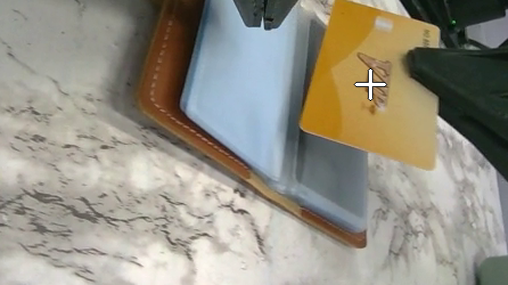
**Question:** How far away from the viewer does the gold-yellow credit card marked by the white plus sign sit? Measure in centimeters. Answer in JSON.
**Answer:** {"value_cm": 19.4}

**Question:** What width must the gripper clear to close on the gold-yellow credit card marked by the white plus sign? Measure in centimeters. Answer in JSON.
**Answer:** {"value_cm": 5.3}

